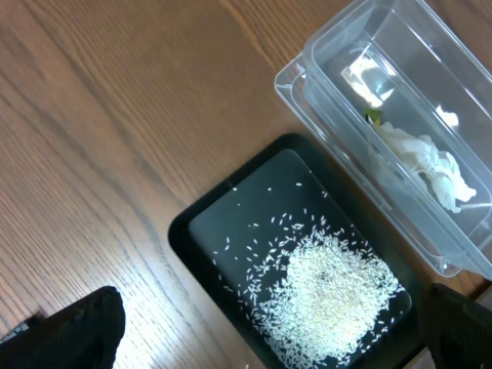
Relative to my gripper, is the black tray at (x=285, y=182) on the left or the right? Answer in a sentence. Answer: The lateral correction needed for the black tray is to the right.
How far ahead, along the approach direction, is the black tray from the gripper fingers? Answer in a sentence. Answer: The fingertips would draw even with the black tray after a forward move of 290 mm.
